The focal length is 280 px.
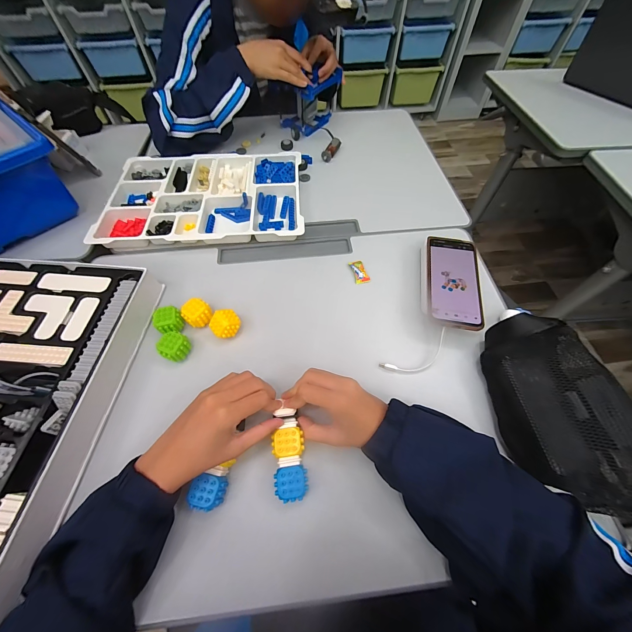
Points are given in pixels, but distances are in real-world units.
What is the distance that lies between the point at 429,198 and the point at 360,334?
0.373m

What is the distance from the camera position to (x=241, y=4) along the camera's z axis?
0.613 metres

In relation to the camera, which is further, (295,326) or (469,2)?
(469,2)

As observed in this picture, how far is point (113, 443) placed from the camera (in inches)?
13.80

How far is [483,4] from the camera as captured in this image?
158.6 centimetres

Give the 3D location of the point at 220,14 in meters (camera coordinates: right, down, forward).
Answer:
(-0.203, -0.639, 0.592)

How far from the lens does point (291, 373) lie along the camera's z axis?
39.9 cm

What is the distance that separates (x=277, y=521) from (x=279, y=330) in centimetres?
24.4

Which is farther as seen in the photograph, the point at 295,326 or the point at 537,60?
the point at 537,60

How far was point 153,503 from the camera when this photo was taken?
251mm

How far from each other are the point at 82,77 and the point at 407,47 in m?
1.890

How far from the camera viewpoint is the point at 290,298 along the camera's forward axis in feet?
1.551

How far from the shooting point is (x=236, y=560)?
0.305 metres

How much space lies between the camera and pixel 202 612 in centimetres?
28.3

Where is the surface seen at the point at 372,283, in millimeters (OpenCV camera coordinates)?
(95, -54, 470)

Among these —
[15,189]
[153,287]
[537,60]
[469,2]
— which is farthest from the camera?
[537,60]

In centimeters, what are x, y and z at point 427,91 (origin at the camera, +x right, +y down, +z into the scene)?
(73.8, -148.7, 185.1)

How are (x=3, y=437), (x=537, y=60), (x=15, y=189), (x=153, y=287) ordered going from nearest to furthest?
(x=3, y=437), (x=153, y=287), (x=15, y=189), (x=537, y=60)

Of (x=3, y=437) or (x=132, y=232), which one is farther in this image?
(x=132, y=232)

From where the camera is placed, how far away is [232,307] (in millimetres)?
454

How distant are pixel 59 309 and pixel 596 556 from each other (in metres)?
0.660

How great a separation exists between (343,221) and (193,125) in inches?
15.25

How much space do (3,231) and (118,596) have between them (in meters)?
0.662
